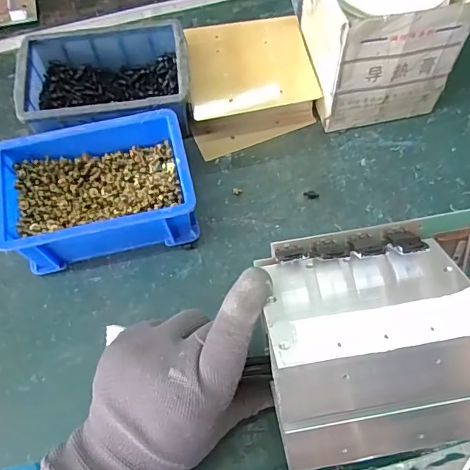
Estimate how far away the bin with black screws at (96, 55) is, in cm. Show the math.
Endpoints: (15, 74), (189, 78)
Physical size ~ 15.7 cm
Apparent size = sqrt((189 - 15)**2 + (78 - 74)**2) = 174 px
Focal length ~ 440 px
Distance from the camera = focal length * physical size / apparent size = 440 * 15.7 / 174 = 39.7 cm
